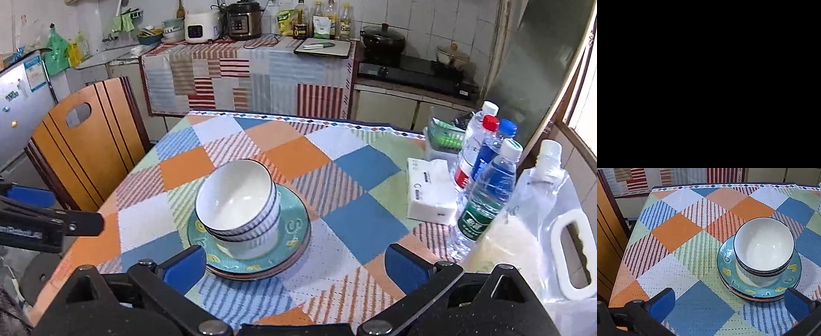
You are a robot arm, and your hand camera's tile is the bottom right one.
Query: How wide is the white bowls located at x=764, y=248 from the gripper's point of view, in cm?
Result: 11.8
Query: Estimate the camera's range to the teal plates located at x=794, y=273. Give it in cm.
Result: 40.7
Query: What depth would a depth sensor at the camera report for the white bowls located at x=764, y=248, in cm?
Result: 37.4
